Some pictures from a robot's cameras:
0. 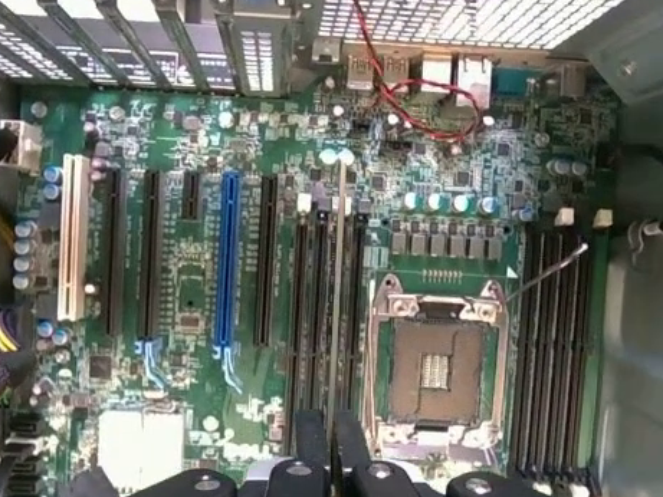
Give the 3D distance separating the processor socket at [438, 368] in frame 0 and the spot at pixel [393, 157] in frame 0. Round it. About 12 centimeters
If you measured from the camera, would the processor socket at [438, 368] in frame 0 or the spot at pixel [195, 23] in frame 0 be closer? The spot at pixel [195, 23] in frame 0
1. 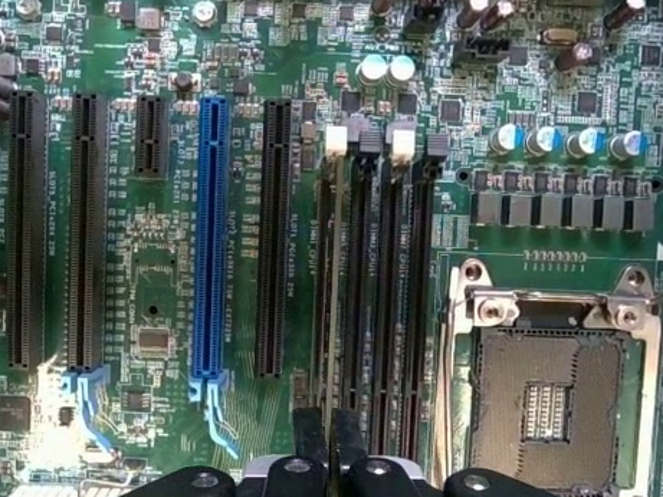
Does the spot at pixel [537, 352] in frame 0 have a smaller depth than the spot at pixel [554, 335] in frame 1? No
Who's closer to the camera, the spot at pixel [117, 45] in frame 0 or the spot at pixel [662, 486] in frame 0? The spot at pixel [117, 45] in frame 0
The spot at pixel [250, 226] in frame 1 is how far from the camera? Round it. About 19 centimeters
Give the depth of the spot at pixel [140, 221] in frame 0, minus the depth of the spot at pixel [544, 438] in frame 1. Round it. 10 centimeters
